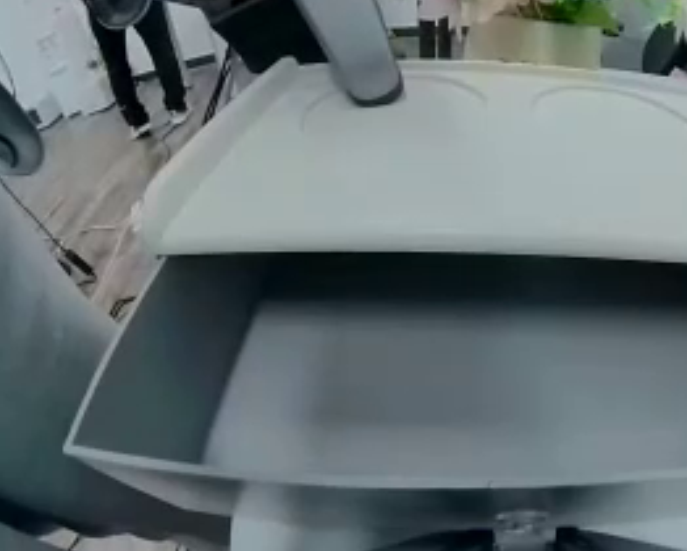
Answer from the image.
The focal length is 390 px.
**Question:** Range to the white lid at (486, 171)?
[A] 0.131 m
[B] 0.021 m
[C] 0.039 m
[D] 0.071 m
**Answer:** A

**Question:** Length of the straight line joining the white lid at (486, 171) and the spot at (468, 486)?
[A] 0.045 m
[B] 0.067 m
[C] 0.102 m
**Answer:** C

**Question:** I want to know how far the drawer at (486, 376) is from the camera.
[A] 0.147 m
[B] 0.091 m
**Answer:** A

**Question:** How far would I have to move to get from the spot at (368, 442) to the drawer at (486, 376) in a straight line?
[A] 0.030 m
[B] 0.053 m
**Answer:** B

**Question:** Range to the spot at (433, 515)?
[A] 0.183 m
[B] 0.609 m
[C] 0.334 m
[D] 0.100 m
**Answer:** D

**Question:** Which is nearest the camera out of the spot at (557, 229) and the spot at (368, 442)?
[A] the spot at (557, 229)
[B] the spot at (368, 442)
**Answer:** A

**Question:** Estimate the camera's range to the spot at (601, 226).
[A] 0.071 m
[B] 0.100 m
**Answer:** B

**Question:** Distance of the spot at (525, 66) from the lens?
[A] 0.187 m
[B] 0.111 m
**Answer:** A

